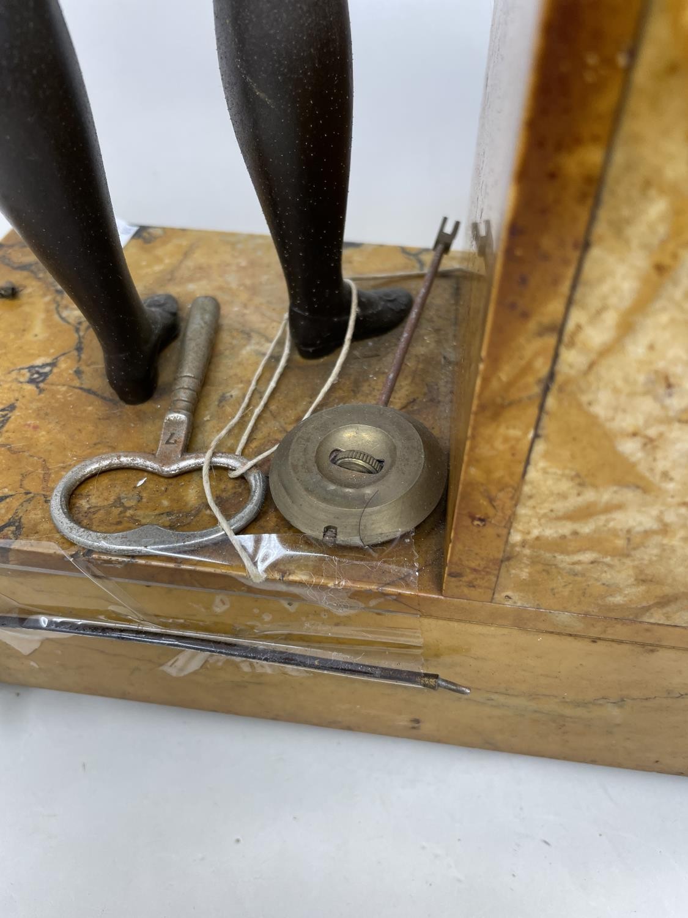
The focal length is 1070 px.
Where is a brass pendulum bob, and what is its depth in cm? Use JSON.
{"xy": [363, 460], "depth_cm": 25.8}
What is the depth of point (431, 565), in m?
0.25
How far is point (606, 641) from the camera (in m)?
0.25
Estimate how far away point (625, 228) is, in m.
0.18
